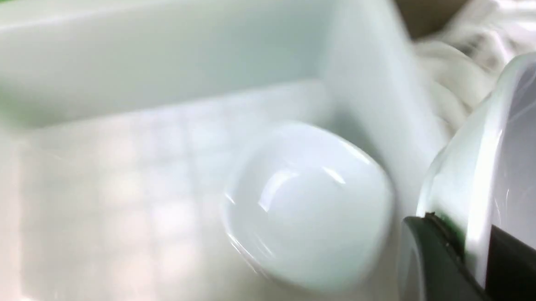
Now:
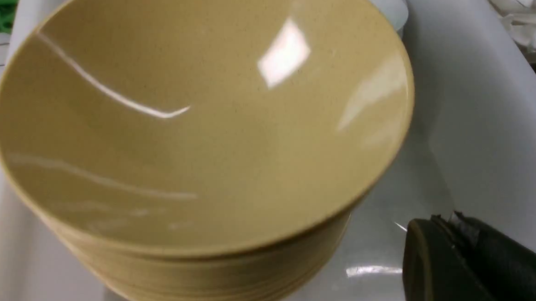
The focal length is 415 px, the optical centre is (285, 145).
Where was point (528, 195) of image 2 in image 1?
out of view
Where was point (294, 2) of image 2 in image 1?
out of view
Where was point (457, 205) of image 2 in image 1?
out of view
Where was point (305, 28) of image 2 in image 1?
out of view
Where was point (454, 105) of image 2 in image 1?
out of view
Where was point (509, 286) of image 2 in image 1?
on the gripper
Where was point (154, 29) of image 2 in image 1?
out of view
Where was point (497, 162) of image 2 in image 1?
out of view
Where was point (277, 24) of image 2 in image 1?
out of view
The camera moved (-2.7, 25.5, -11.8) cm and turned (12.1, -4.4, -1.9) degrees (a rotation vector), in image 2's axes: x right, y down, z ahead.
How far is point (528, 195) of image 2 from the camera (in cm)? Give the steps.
Same point in image 1: out of view, so can't triangulate
Depth by eye: about 30.8 cm
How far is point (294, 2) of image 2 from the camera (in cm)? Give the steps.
Same point in image 1: out of view, so can't triangulate
Depth by eye: about 29.0 cm
